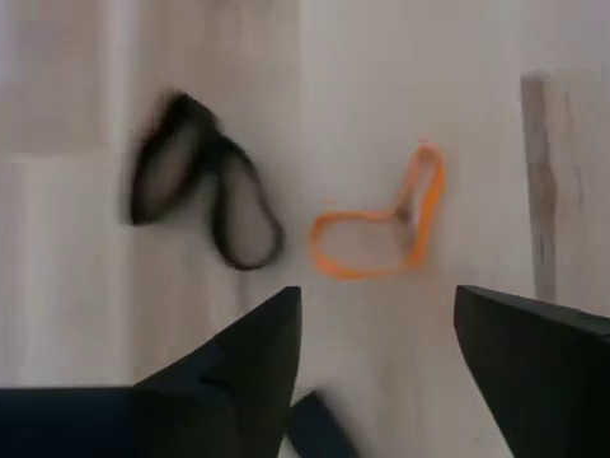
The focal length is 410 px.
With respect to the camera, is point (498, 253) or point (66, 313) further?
point (66, 313)

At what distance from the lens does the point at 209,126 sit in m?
0.166

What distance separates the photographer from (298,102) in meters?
0.175

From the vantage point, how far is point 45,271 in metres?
0.189

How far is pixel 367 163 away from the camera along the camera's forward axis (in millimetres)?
169

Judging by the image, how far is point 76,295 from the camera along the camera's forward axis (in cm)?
18.6

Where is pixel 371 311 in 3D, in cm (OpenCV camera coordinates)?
(2.7, 3.3, 16.5)

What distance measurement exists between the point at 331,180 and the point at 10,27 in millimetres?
164

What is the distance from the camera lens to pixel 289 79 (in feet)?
0.576

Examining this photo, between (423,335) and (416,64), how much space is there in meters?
0.111

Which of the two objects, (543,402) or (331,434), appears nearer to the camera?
(543,402)

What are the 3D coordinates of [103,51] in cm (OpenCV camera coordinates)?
(-8.9, -7.9, 19.0)

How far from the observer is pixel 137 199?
174 mm

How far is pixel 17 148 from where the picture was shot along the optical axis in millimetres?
194

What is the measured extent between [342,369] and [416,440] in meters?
0.040

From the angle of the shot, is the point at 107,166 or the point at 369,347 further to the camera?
the point at 107,166

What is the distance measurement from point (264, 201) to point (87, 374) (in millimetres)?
107
